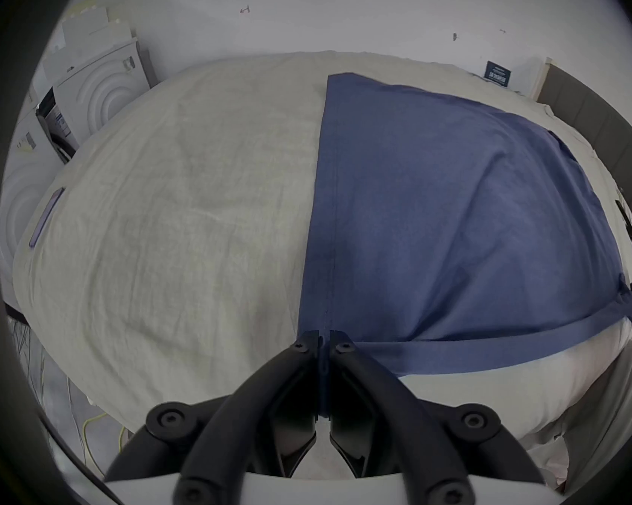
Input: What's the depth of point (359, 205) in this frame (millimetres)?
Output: Point (359, 205) sits about 167 millimeters away.
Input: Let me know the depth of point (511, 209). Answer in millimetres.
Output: Close to 158 millimeters.
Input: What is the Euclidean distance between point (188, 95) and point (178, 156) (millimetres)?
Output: About 320 millimeters.
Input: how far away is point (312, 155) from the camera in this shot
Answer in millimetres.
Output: The camera is 206 millimeters from point (312, 155).
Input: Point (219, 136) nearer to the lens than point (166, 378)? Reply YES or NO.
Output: NO
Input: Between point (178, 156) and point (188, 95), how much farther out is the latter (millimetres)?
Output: It's 141 millimeters deeper.
